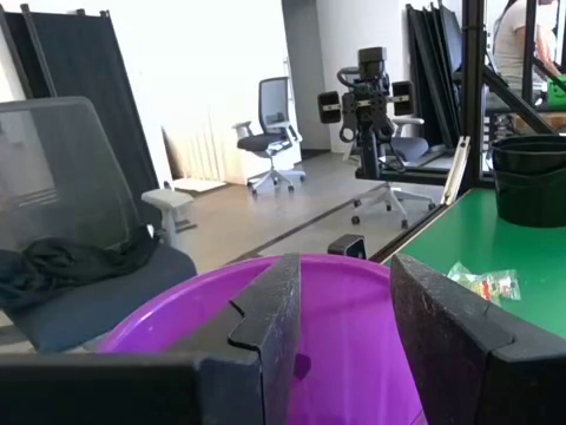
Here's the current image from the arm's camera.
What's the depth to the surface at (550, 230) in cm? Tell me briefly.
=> Depth: 50 cm.
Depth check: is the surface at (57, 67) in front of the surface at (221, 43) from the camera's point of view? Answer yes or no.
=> Yes
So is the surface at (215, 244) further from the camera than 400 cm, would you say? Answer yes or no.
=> No
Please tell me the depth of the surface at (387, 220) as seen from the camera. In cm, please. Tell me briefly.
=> Around 271 cm.
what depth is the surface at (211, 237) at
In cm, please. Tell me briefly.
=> It's about 289 cm away.
